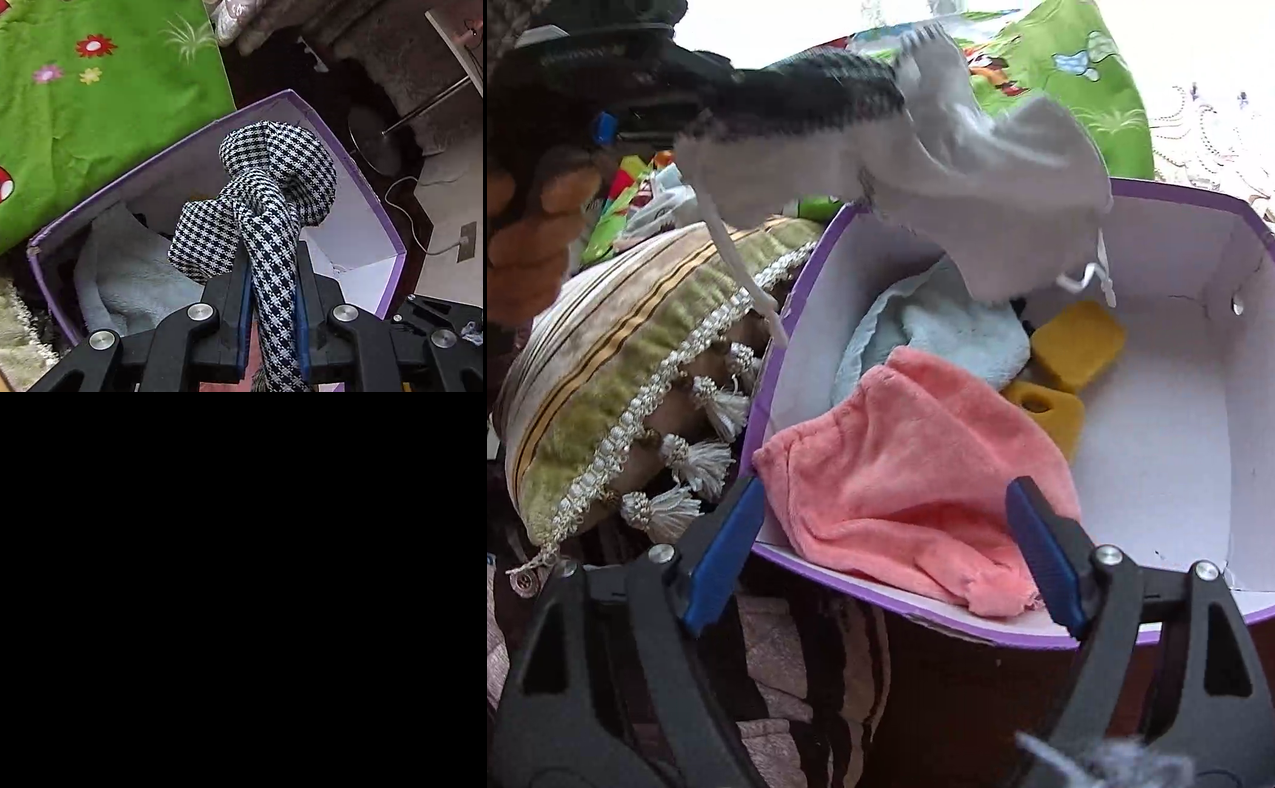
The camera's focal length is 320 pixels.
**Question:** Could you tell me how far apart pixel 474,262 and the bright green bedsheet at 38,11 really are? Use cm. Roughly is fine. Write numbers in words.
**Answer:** One hundred fifty-two centimetres

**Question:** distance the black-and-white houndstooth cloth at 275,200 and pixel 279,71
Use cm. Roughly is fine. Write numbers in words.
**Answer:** One hundred fifty-two centimetres

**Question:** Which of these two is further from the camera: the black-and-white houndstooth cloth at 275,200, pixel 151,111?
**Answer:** Pixel 151,111

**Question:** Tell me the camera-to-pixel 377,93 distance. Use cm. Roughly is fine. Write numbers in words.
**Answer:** One hundred sixty-nine centimetres

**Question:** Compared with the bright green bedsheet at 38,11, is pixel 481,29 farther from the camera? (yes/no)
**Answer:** Yes

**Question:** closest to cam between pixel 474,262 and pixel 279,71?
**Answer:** Pixel 474,262

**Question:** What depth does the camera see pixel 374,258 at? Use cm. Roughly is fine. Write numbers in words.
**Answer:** Thirty-nine centimetres

